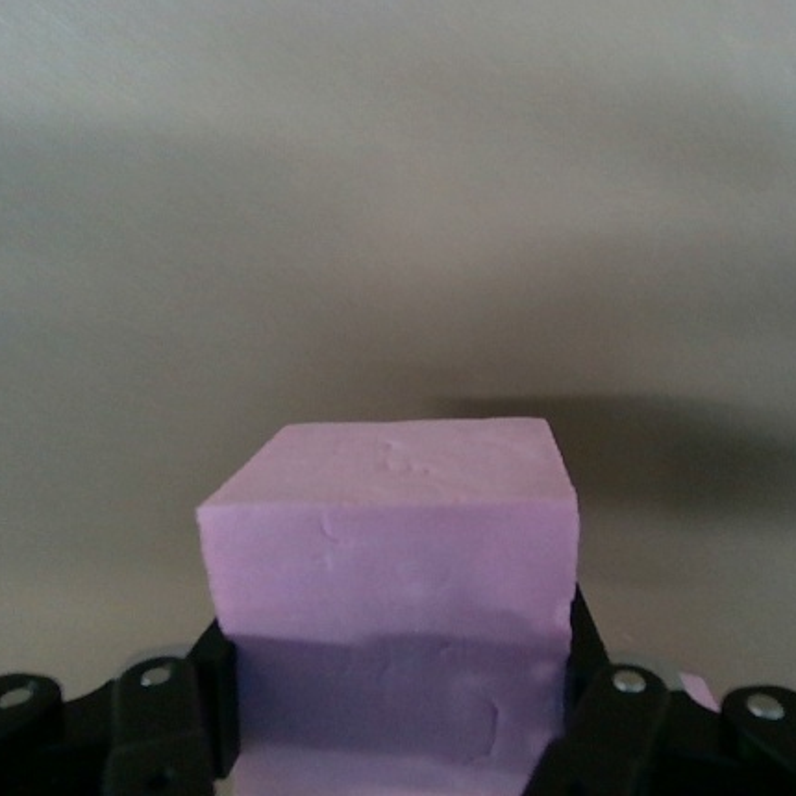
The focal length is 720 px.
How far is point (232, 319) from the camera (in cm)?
22.2
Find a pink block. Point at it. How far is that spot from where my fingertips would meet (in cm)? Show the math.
Where the fingertips would meet: at (412, 630), depth ≈ 16.4 cm
Pink block: at (391, 559), depth ≈ 11.4 cm
Ahead = object depth − fingertip depth = 11.4 − 16.4 = -5.0 cm
Right of the fingertips ≈ 0.0 cm
Down from the fingertips ≈ -3.0 cm
Straight-line distance = √(ahead² + right² + down²) = √((-5.0)² + 0.0² + (-3.0)²) = 5.8 cm
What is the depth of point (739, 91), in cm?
20.5
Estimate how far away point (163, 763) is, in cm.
8.5
